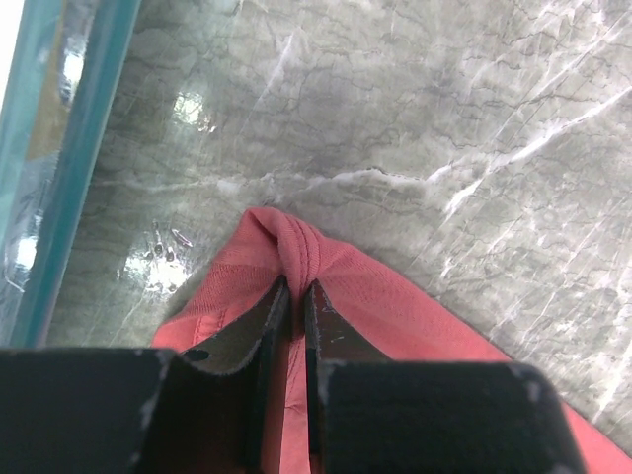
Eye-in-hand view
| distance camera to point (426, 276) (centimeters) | 18.1 |
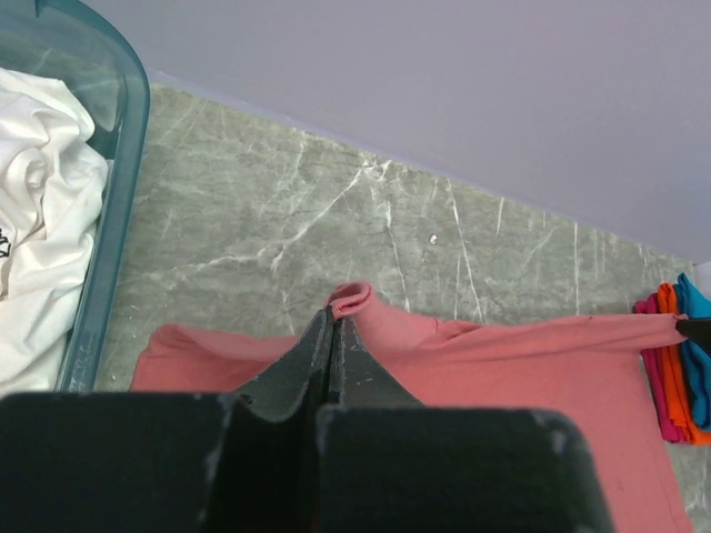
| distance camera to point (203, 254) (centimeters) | 36.1 |
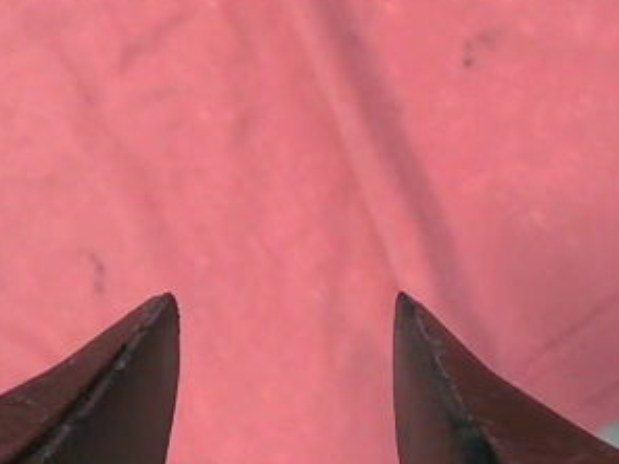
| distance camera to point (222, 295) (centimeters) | 27.3 |
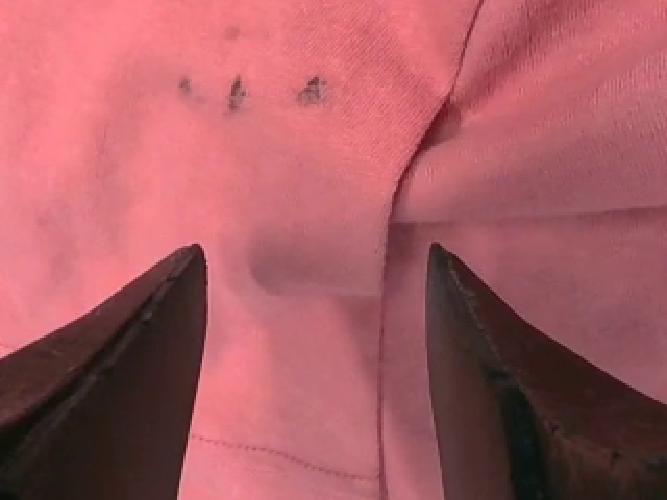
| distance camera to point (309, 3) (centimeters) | 15.0 |
